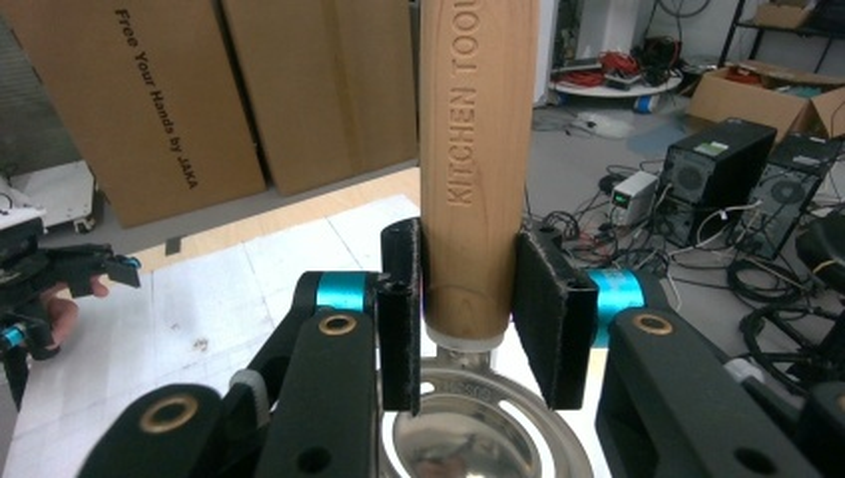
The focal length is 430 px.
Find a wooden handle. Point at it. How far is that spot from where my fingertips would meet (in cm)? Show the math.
Where the fingertips would meet: pixel (456, 263), depth ~ 11.2 cm
Wooden handle: pixel (479, 32), depth ~ 8.2 cm
Forward = object depth - fingertip depth = 8.2 - 11.2 = -3.0 cm
Right of the fingertips ~ 0.2 cm
Down from the fingertips ~ -4.6 cm
Total distance = sqrt(forward**2 + right**2 + down**2) = sqrt((-3.0)**2 + 0.2**2 + (-4.6)**2) = 5.5 cm
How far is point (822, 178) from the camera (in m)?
1.29
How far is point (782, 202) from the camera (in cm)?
136.6
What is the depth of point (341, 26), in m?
1.79
